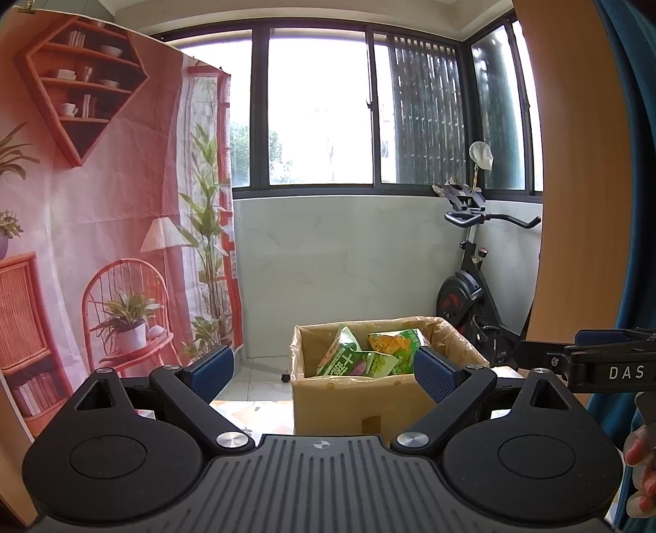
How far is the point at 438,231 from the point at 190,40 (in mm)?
1994

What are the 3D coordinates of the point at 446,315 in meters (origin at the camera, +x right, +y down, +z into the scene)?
(0.655, 0.207, 1.539)

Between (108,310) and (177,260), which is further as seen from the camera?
(177,260)

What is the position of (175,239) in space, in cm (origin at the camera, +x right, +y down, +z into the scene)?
(-54.0, -13.6, 101.3)

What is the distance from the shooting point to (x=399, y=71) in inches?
62.23

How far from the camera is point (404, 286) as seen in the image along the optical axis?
172.3 centimetres

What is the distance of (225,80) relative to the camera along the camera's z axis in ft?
3.727

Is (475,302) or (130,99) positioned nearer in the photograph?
(130,99)

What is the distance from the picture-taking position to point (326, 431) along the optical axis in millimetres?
364

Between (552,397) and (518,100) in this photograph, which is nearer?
(552,397)

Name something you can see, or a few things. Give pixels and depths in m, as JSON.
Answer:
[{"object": "cardboard box", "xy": [348, 399], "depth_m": 0.350}, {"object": "printed room backdrop", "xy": [102, 246], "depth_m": 0.723}, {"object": "wooden panel", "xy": [574, 163], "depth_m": 0.442}]

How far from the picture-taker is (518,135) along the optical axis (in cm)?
130.2

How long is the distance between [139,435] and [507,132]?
1.936 meters

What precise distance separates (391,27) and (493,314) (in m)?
1.854

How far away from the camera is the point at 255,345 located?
1638mm

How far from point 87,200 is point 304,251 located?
3.598ft

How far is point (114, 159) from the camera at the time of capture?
72.7 cm

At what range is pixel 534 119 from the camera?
114.0 centimetres
